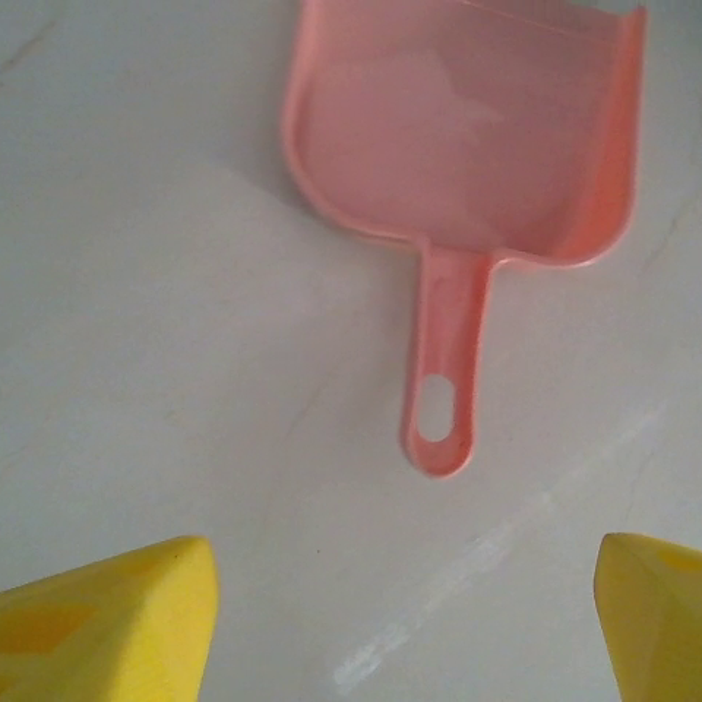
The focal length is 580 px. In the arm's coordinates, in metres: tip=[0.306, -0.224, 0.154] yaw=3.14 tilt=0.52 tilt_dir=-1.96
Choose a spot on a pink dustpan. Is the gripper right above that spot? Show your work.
Pink dustpan: at (462, 130)
Spot straight below the gripper: (333, 451)
Error right in the picture ≈ 0.055 m
Error up in the picture ≈ 0.130 m
Picture right, in the arm's axes = (cos(yaw), sin(yaw)) = (cos(3.14), sin(3.14)) = (-1.000, 0.002)
Picture up, in the arm's axes = (-sin(yaw), cos(yaw)) = (-0.002, -1.000)
Move = error right × picture right + error up × picture up = 0.055 × (-1.000, 0.002) + 0.130 × (-0.002, -1.000) = (-0.055, -0.130) m
Target = tip + move = (0.306, -0.224) + (-0.055, -0.130) = (0.251, -0.354) m
Length of the move = √((-0.055)² + (-0.130)²) = 0.141 m
Lined up (within 0.02 m)? 0.141 ≥ 0.02, so no
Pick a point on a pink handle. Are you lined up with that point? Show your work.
Pink handle: at (457, 277)
Spot straight below the gripper: (333, 451)
Error right in the picture ≈ 0.046 m
Error up in the picture ≈ 0.066 m
Picture right, in the arm's axes = (cos(yaw), sin(yaw)) = (cos(3.14), sin(3.14)) = (-1.000, 0.002)
Picture up, in the arm's axes = (-sin(yaw), cos(yaw)) = (-0.002, -1.000)
Move = error right × picture right + error up × picture up = 0.046 × (-1.000, 0.002) + 0.066 × (-0.002, -1.000) = (-0.046, -0.066) m
Target = tip + move = (0.306, -0.224) + (-0.046, -0.066) = (0.260, -0.290) m
Length of the move = √((-0.046)² + (-0.066)²) = 0.080 m
Lined up (within 0.02 m)? 0.080 ≥ 0.02, so no
